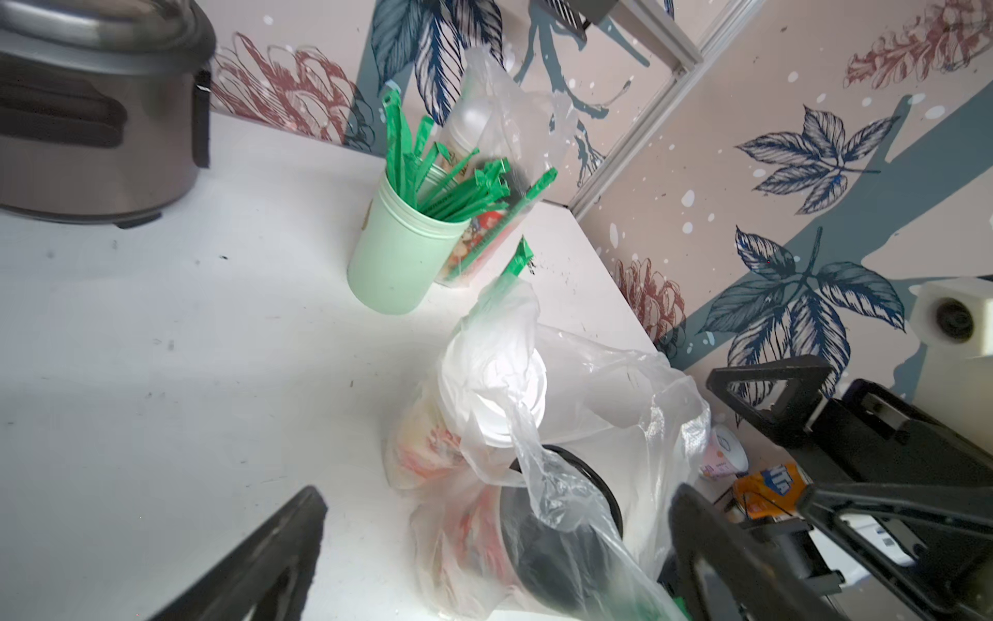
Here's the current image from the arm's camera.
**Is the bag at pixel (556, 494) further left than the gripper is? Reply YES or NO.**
NO

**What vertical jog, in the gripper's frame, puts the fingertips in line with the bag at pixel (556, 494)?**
down by 55 mm

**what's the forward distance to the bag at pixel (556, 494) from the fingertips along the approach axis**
41 mm

